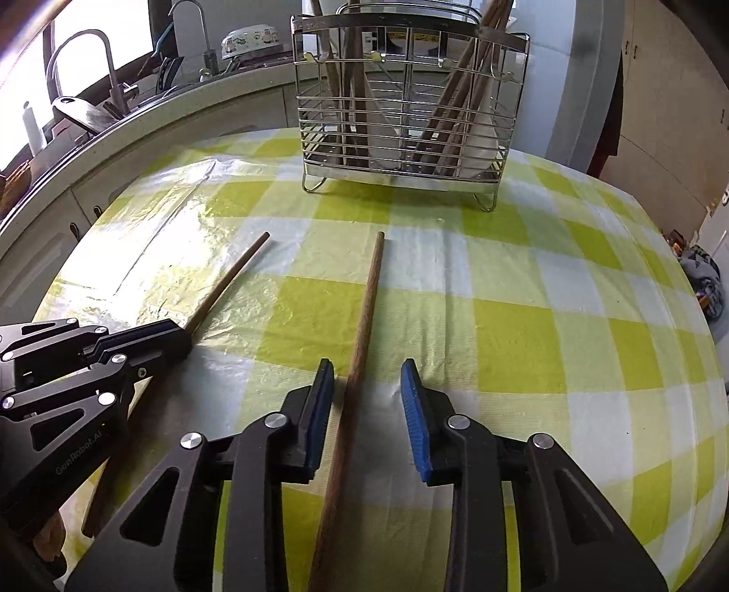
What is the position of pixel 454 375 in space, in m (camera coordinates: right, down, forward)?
(0.044, 0.037, 0.132)

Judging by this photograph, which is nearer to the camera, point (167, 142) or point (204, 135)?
point (167, 142)

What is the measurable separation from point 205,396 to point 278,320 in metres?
0.059

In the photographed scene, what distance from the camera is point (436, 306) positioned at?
0.511 ft

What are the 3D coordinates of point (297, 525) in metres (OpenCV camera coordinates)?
(-0.029, 0.096, 0.089)

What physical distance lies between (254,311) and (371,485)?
0.112 metres

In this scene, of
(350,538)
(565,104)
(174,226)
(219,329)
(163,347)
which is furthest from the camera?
(565,104)

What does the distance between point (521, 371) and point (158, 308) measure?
0.754 ft

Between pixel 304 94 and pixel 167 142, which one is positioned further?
pixel 304 94

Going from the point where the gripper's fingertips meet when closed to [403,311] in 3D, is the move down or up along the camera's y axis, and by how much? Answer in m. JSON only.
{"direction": "up", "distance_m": 0.031}

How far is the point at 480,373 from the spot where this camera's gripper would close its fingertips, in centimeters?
5.7

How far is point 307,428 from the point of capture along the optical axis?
0.077m

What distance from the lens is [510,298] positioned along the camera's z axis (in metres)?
0.160

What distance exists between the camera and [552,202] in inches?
9.19

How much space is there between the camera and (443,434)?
0.076m

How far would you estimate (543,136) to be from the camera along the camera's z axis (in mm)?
453

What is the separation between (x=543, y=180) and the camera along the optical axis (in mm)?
263

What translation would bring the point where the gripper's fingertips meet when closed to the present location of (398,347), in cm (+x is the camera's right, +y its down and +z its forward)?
(1.6, -1.3, 1.2)

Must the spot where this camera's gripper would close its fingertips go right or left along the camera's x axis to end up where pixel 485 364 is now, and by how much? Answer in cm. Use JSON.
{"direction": "right", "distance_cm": 6.1}

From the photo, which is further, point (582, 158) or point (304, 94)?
point (582, 158)

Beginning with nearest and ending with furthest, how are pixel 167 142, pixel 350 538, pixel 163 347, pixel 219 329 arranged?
pixel 350 538 < pixel 163 347 < pixel 219 329 < pixel 167 142

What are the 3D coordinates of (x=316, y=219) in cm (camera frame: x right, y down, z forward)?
(-3.7, -6.1, 20.3)

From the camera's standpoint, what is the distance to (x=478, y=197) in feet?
0.728

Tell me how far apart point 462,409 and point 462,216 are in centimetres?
15.0

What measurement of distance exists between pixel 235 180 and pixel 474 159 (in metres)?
0.227

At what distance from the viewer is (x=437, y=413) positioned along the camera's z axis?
3.40 inches

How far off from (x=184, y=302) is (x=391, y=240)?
14.7 centimetres
